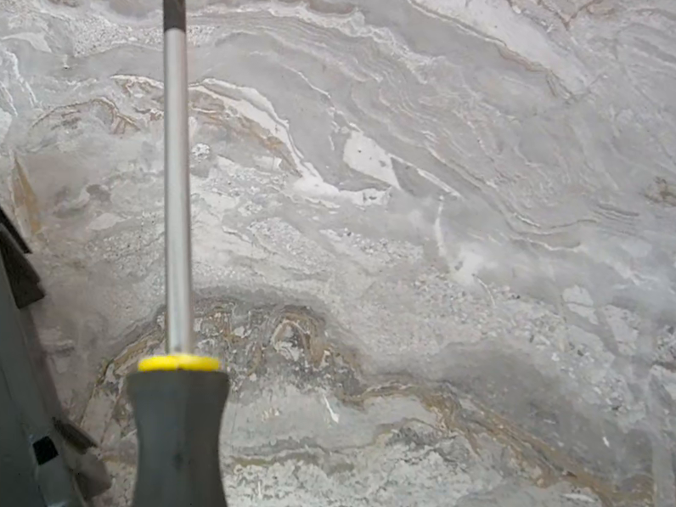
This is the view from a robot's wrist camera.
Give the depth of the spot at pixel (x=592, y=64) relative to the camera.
roughly 34.9 centimeters
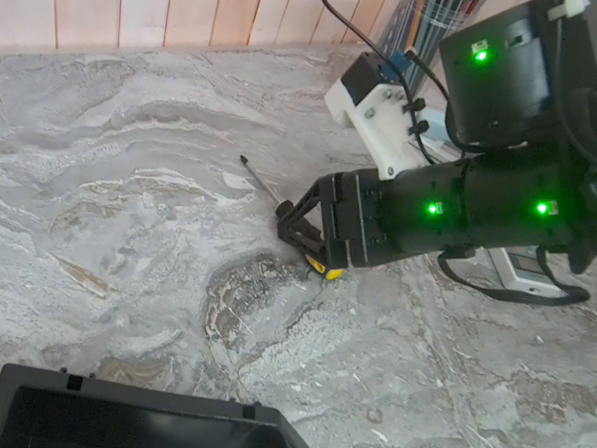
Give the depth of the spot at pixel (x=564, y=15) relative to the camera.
roughly 24.4 centimeters
